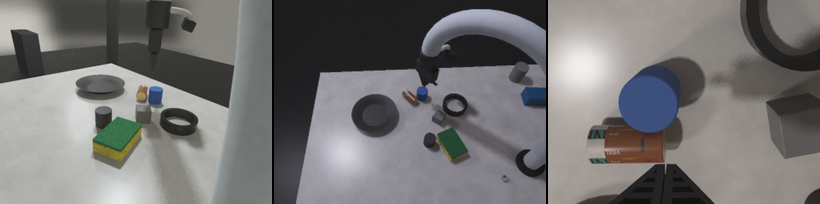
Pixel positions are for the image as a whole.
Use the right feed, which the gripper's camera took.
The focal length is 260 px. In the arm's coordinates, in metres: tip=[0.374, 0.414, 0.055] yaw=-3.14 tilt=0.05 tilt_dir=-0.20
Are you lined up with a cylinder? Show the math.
Cylinder: pixel (650, 99)
Where the gripper would land: (677, 107)
Offset right in the picture ≈ -0.016 m
Offset up in the picture ≈ 0.020 m
Picture right, in the arm's axes = (cos(yaw), sin(yaw)) = (cos(-3.14), sin(-3.14)) = (-1.000, -0.002)
Picture up, in the arm's axes = (-sin(yaw), cos(yaw)) = (0.002, -1.000)
Move = offset right * picture right + offset up * picture up = -0.016 * (-1.000, -0.002) + 0.020 * (0.002, -1.000) = (0.016, -0.020) m
Target = tip + move = (0.374, 0.414) + (0.016, -0.020) = (0.390, 0.394) m
Distance to move = sqrt(0.016^2 + (-0.020)^2) = 0.026 m
Lined up (within 0.02 m)? 0.026 >= 0.02, so no
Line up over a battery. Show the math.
Battery: pixel (625, 145)
Where the gripper would land: (677, 107)
Offset right in the picture ≈ -0.040 m
Offset up in the picture ≈ -0.022 m
Picture right, in the arm's axes = (cos(yaw), sin(yaw)) = (cos(-3.14), sin(-3.14)) = (-1.000, -0.002)
Picture up, in the arm's axes = (-sin(yaw), cos(yaw)) = (0.002, -1.000)
Move = offset right * picture right + offset up * picture up = -0.040 * (-1.000, -0.002) + (-0.022) * (0.002, -1.000) = (0.040, 0.022) m
Target = tip + move = (0.374, 0.414) + (0.040, 0.022) = (0.414, 0.436) m
Distance to move = sqrt(0.040^2 + 0.022^2) = 0.046 m
Lined up to begin with (within 0.02 m)? 0.046 >= 0.02, so no
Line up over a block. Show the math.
Block: pixel (795, 125)
Where the gripper would land: (677, 107)
Offset right in the picture ≈ 0.089 m
Offset up in the picture ≈ 0.000 m
Picture right, in the arm's axes = (cos(yaw), sin(yaw)) = (cos(-3.14), sin(-3.14)) = (-1.000, -0.002)
Picture up, in the arm's axes = (-sin(yaw), cos(yaw)) = (0.002, -1.000)
Move = offset right * picture right + offset up * picture up = 0.089 * (-1.000, -0.002) + 0.000 * (0.002, -1.000) = (-0.089, 0.000) m
Target = tip + move = (0.374, 0.414) + (-0.089, 0.000) = (0.285, 0.414) m
Distance to move = sqrt((-0.089)^2 + 0.000^2) = 0.089 m
Lined up to begin with (within 0.02 m)? 0.089 >= 0.02, so no
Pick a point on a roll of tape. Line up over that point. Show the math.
Roll of tape: pixel (765, 46)
Where the gripper would land: (677, 107)
Offset right in the picture ≈ 0.066 m
Offset up in the picture ≈ 0.056 m
Picture right, in the arm's axes = (cos(yaw), sin(yaw)) = (cos(-3.14), sin(-3.14)) = (-1.000, -0.002)
Picture up, in the arm's axes = (-sin(yaw), cos(yaw)) = (0.002, -1.000)
Move = offset right * picture right + offset up * picture up = 0.066 * (-1.000, -0.002) + 0.056 * (0.002, -1.000) = (-0.066, -0.056) m
Target = tip + move = (0.374, 0.414) + (-0.066, -0.056) = (0.308, 0.358) m
Distance to move = sqrt((-0.066)^2 + (-0.056)^2) = 0.087 m
Lined up to begin with (within 0.02 m)? 0.087 >= 0.02, so no
